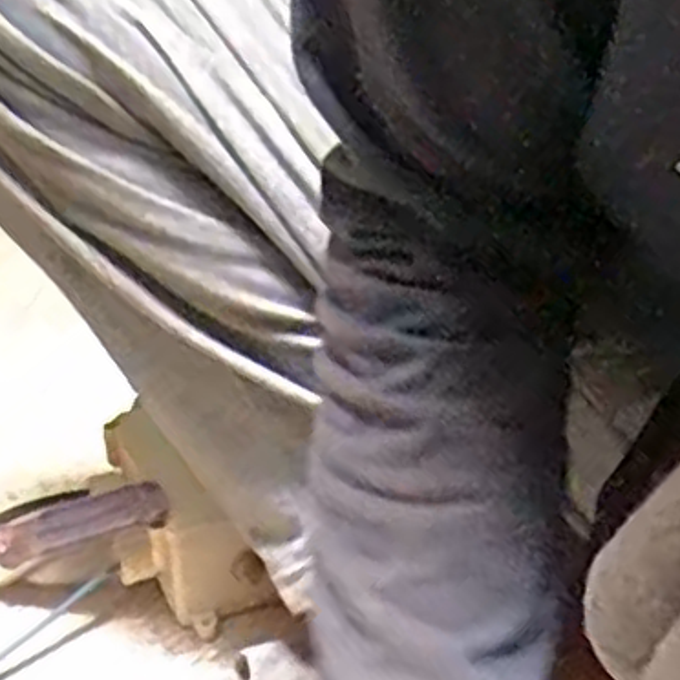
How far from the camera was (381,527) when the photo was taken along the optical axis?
320 mm

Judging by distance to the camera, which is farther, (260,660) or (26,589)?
(26,589)

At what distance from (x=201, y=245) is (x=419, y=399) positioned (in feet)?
0.52

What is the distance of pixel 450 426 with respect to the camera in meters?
0.32

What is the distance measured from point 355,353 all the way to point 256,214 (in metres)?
0.12

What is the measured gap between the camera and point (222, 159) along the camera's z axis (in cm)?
43.2

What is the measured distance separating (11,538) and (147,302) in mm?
219

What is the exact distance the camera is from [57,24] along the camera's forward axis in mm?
427

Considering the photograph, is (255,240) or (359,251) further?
(255,240)

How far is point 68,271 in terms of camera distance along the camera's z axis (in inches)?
19.76

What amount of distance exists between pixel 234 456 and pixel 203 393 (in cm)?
3.2

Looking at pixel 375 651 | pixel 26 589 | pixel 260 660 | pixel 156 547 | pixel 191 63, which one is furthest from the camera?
pixel 26 589

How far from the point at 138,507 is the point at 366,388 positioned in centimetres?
29.0

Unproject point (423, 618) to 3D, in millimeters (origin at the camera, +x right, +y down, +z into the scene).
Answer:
(23, 77, 311)

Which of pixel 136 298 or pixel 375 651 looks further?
pixel 136 298

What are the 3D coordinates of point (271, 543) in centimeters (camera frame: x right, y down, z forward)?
(-3.2, 9.4, 51.7)

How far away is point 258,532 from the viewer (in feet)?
1.73

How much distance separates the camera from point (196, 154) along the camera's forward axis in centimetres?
43.4

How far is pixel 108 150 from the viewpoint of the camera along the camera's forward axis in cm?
44.5

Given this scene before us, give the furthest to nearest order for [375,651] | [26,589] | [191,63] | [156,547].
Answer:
[26,589] > [156,547] > [191,63] > [375,651]

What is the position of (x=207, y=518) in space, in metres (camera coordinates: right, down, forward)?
(-0.072, 0.096, 0.602)

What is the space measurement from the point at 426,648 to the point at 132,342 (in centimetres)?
25.2

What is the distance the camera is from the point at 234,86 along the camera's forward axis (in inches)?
17.14
